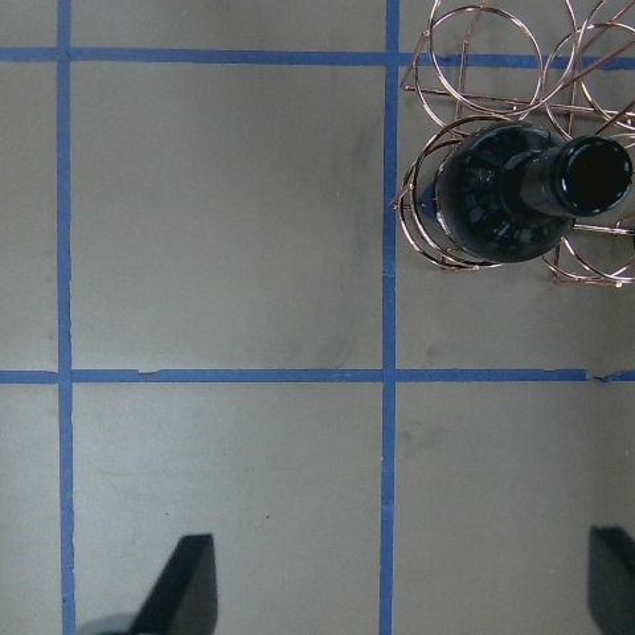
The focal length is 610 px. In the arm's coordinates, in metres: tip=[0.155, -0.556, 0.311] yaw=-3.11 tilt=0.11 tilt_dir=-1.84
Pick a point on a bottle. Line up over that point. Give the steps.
Bottle: at (506, 195)
Going straight down, the gripper lands at: (356, 398)
Gap right in the image ~ 0.062 m
Gap up in the image ~ 0.114 m
Image right, in the arm's axes = (cos(yaw), sin(yaw)) = (cos(-3.11), sin(-3.11)) = (-1.000, -0.032)
Image up, in the arm's axes = (-sin(yaw), cos(yaw)) = (0.032, -1.000)
Move = gap right * image right + gap up * image up = 0.062 * (-1.000, -0.032) + 0.114 * (0.032, -1.000) = (-0.058, -0.116) m
Goal = tip + move = (0.155, -0.556) + (-0.058, -0.116) = (0.097, -0.672) m
Distance to move = sqrt((-0.058)**2 + (-0.116)**2) = 0.130 m
Lined up before the move (within 0.02 m)? 0.130 >= 0.02, so no
